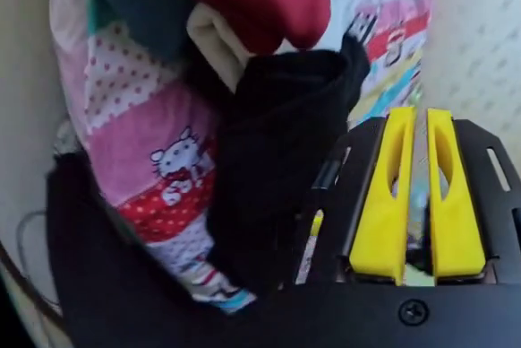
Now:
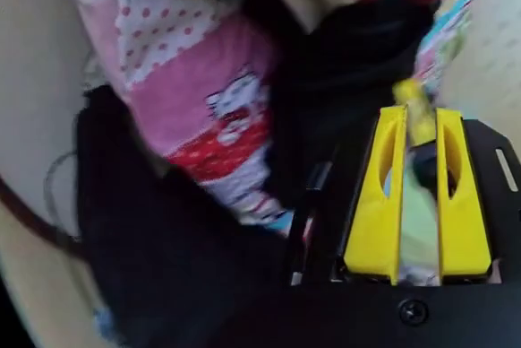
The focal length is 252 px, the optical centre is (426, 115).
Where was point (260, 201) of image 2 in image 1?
[207, 274]
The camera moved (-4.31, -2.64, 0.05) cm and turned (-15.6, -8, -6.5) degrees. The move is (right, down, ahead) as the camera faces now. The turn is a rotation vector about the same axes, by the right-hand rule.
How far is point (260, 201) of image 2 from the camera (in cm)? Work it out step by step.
Match in image 1: (207, 274)
Lens distortion: too large to triangulate
Depth by eye ≈ 44.4 cm
